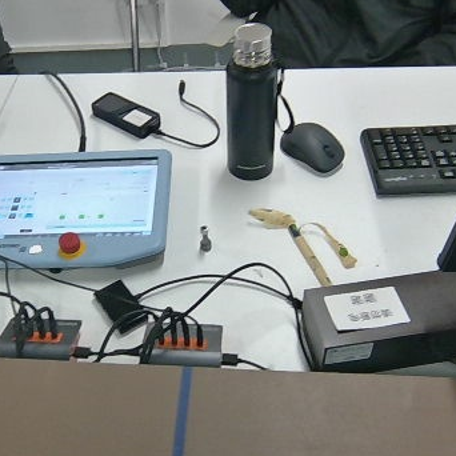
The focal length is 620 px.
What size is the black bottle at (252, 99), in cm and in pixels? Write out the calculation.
Actual span ≈ 22.7 cm
Edge pixels: (252, 23), (252, 179)
Span in the image = 179 − 23 = 156 px
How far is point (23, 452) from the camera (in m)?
0.558
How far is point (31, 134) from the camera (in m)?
1.055
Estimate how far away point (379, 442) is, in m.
0.535
